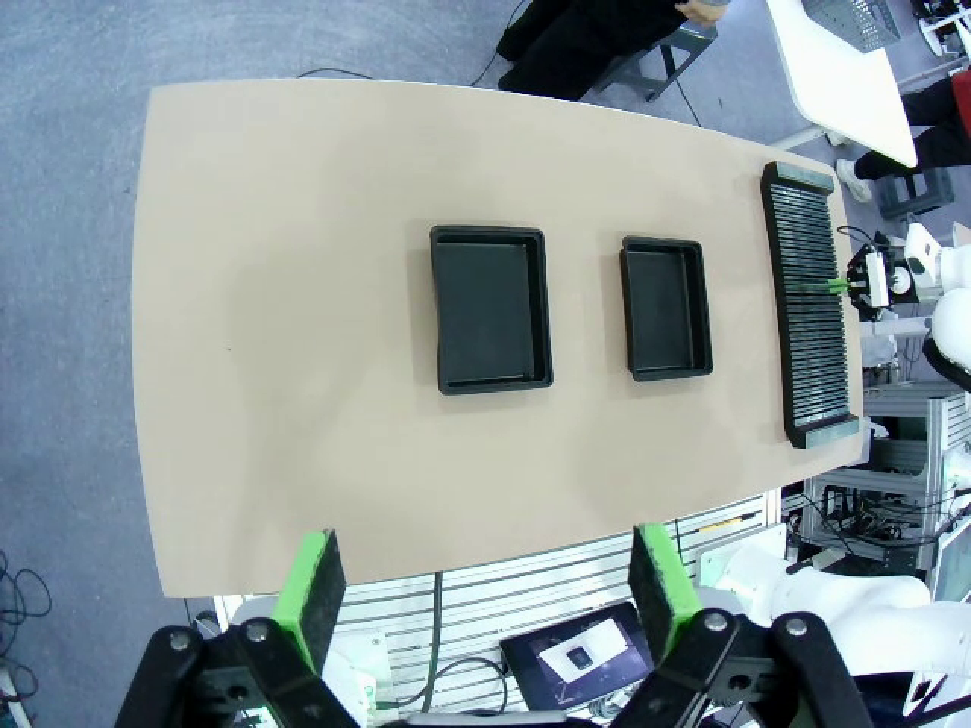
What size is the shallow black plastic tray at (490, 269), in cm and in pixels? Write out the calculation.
Actual size ≈ 18.9 cm
Opposite edges: (486, 228), (496, 390)
Size in the image = sqrt((496 - 486)^2 + (390 - 228)^2) = 162 px
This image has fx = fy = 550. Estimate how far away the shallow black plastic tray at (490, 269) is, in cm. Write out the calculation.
Depth = focal length * actual size / size in the image = 550 * 18.9 / 162 = 64.2 cm
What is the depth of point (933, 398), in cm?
134.7
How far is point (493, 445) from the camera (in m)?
0.647
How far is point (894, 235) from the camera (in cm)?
247.4
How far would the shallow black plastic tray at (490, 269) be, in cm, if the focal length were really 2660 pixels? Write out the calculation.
Depth = focal length * actual size / size in the image = 2660 * 18.9 / 162 = 310.3 cm
